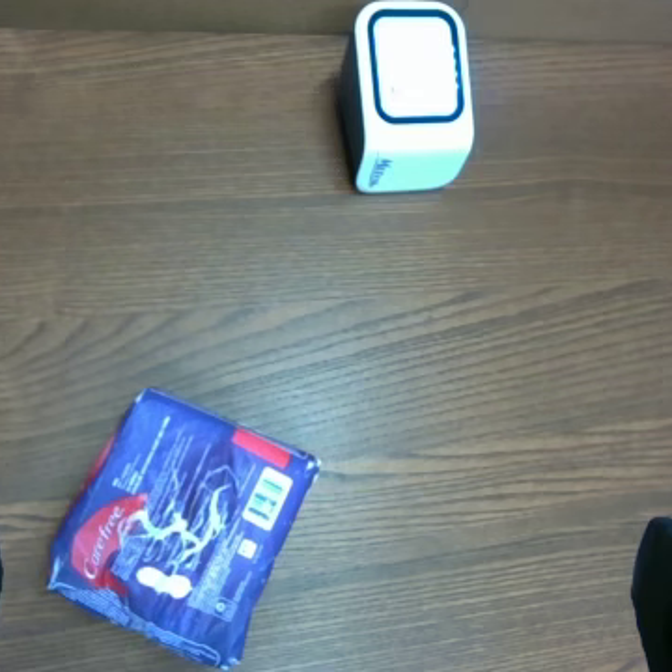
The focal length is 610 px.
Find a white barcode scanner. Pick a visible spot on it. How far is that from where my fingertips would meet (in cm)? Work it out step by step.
Where the fingertips would meet: pixel (301, 552), depth ~ 9.5 cm
White barcode scanner: pixel (406, 71), depth ~ 44.9 cm
Ahead = object depth - fingertip depth = 44.9 - 9.5 = 35.4 cm
Right of the fingertips ~ 7.4 cm
Down from the fingertips ~ -23.1 cm
Straight-line distance = sqrt(ahead**2 + right**2 + down**2) = sqrt(35.4**2 + 7.4**2 + (-23.1)**2) = 42.9 cm
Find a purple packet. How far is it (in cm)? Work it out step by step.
Position in the image: (182, 514)
Edges: (135, 628), (223, 421)
Apparent size = sqrt((223 - 135)**2 + (628 - 421)**2) = 225 px
True size ~ 12.3 cm
Depth = focal length * true size / apparent size = 610 * 12.3 / 225 = 33.3 cm
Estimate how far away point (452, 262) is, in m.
0.496
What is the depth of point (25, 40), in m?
0.486
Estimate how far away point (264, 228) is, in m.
0.475
